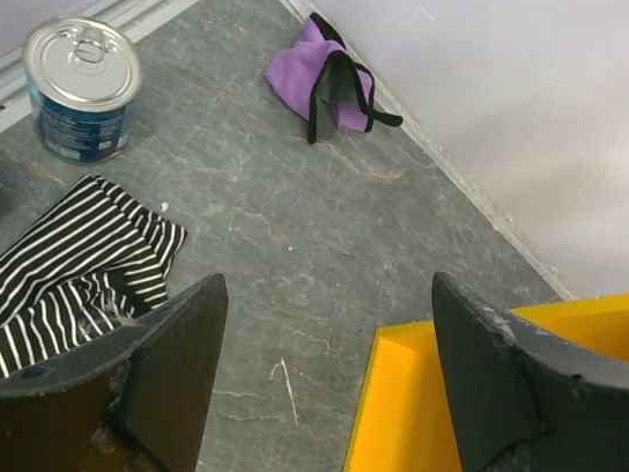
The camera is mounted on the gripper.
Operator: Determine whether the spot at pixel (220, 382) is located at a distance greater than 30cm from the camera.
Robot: yes
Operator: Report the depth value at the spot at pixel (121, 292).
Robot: approx. 39.8cm
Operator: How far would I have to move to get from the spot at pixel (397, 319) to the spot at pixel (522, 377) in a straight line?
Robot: approx. 50.1cm
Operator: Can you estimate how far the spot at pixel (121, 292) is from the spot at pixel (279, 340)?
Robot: approx. 17.1cm
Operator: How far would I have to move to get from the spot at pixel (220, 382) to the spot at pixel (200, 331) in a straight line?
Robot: approx. 35.9cm
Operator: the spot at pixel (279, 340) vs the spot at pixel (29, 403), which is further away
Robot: the spot at pixel (279, 340)
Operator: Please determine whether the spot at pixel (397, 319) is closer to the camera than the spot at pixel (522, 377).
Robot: no
